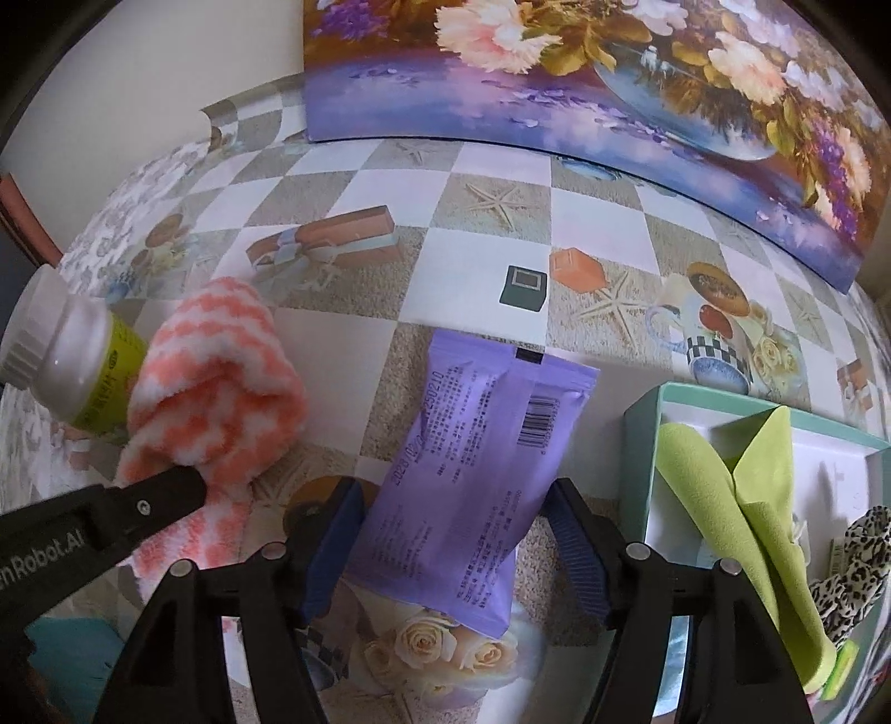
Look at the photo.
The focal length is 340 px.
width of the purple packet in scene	51 mm.
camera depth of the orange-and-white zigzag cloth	96 mm.
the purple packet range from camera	109 mm.
